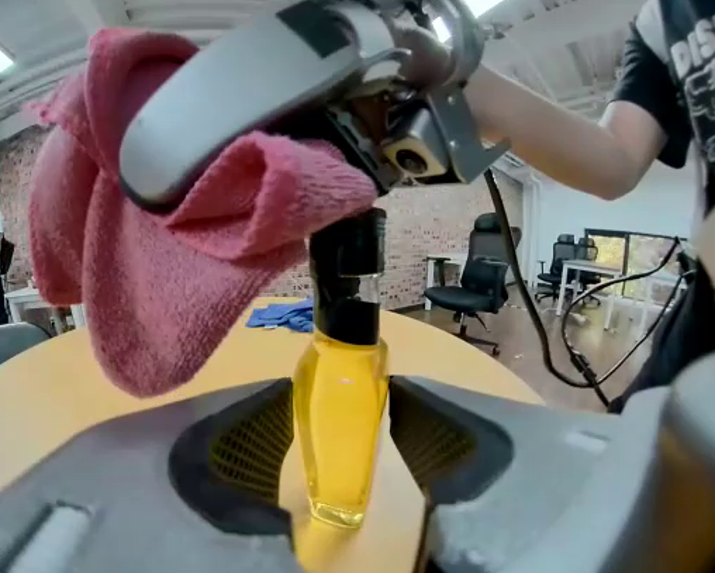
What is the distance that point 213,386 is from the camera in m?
0.25

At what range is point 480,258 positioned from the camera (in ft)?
5.74

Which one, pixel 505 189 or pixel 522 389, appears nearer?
pixel 522 389

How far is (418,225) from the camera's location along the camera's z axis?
103.91 inches

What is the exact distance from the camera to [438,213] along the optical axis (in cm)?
277.5

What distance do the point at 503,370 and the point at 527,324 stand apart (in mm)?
2722

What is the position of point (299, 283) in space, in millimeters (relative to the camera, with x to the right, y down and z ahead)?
(-572, -26, 2032)

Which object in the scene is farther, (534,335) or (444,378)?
(534,335)

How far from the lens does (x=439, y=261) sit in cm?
186.5

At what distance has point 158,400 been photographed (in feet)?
0.65

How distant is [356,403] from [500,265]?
1.54 metres

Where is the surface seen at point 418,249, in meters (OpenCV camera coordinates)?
(0.802, -0.474, 2.711)

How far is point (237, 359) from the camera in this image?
0.32m

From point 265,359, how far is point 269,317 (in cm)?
18.5

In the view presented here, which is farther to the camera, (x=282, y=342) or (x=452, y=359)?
(x=282, y=342)

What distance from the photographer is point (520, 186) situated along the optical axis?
4003 mm

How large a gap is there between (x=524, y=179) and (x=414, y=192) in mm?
3354
